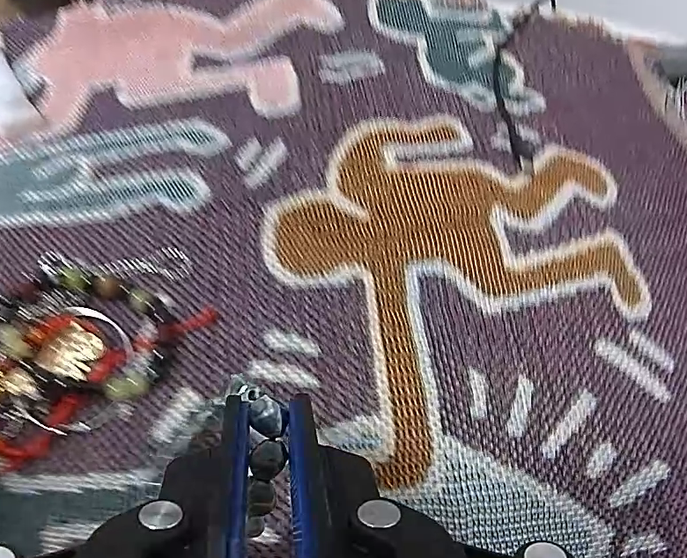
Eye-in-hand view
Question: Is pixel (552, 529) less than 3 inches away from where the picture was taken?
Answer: No.

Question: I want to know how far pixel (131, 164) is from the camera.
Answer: The depth is 10.2 inches.

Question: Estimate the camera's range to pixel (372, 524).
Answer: Looks like 3.1 inches.

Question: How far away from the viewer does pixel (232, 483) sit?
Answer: The camera is 3.4 inches from pixel (232, 483).

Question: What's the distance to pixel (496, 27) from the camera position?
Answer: It's 13.7 inches away.

